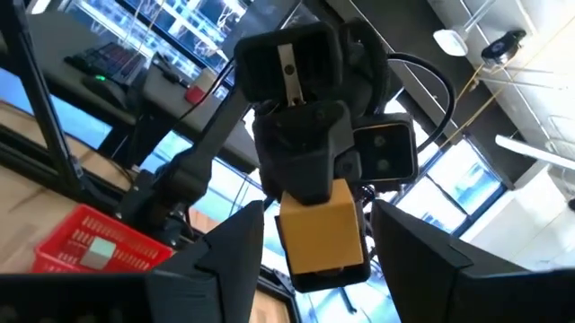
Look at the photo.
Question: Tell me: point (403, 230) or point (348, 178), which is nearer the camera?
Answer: Point (403, 230), it seems.

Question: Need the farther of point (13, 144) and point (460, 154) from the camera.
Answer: My answer is point (460, 154).

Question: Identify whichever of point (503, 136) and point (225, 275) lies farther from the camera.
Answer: Point (503, 136), by depth.

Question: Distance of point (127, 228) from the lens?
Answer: Close to 452 mm.

